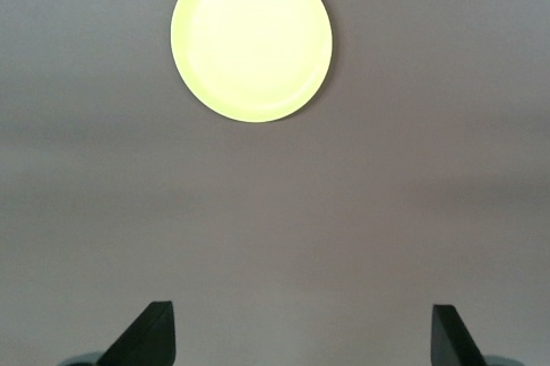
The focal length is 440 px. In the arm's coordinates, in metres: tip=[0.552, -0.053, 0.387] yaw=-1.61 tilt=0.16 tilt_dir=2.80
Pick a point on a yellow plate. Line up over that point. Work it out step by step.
Yellow plate: pixel (249, 25)
Going straight down, the gripper lands at: (339, 121)
Offset right in the image: about -0.103 m
Offset up in the image: about 0.115 m
Image right, in the arm's axes = (cos(yaw), sin(yaw)) = (cos(-1.61), sin(-1.61)) = (-0.039, -0.999)
Image up, in the arm's axes = (-sin(yaw), cos(yaw)) = (0.999, -0.039)
Move = offset right * image right + offset up * image up = -0.103 * (-0.039, -0.999) + 0.115 * (0.999, -0.039) = (0.119, 0.098) m
New position = tip + move = (0.552, -0.053) + (0.119, 0.098) = (0.671, 0.045) m
Length of the move = sqrt(0.119^2 + 0.098^2) = 0.154 m
Lined up before moving (within 0.02 m)? 0.154 >= 0.02, so no
